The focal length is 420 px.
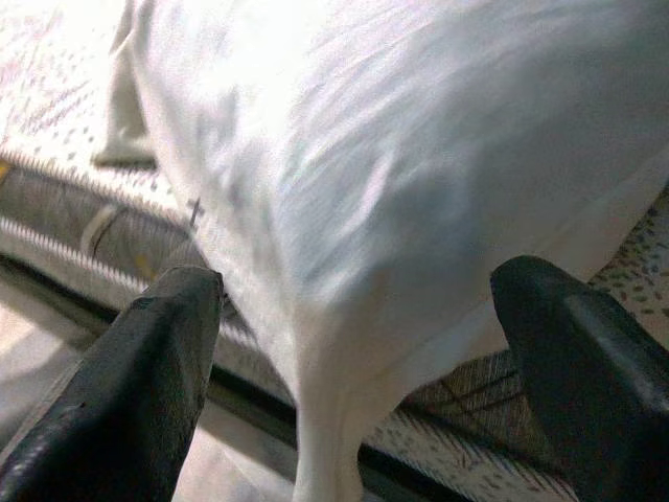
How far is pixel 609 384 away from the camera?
63 mm

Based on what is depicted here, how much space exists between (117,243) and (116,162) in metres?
0.063

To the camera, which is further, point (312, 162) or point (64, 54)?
point (64, 54)

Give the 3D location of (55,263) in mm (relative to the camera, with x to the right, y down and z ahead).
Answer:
(-268, 14, 412)

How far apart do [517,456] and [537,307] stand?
17.1cm

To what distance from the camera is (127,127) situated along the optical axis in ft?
1.040

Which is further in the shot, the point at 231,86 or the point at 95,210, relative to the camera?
the point at 95,210

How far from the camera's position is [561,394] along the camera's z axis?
77 millimetres

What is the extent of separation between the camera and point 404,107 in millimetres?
99

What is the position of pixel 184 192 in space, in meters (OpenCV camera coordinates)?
(-0.093, -0.034, 0.265)

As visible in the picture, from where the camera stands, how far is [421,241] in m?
0.097

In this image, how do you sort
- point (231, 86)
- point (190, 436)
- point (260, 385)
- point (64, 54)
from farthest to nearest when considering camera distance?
point (64, 54) → point (260, 385) → point (231, 86) → point (190, 436)

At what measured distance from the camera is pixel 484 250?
0.103 meters

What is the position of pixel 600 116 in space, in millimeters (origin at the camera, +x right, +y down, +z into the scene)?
(63, -31, 101)

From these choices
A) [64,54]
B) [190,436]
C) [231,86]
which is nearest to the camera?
[190,436]

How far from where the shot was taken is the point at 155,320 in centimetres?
7.0

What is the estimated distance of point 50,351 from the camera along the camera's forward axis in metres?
0.754

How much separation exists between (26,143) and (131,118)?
123 millimetres

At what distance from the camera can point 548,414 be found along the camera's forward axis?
0.265 ft

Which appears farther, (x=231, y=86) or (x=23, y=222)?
(x=23, y=222)

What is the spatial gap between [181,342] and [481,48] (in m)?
0.089

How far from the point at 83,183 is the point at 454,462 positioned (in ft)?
1.058

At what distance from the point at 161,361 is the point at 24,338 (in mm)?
904
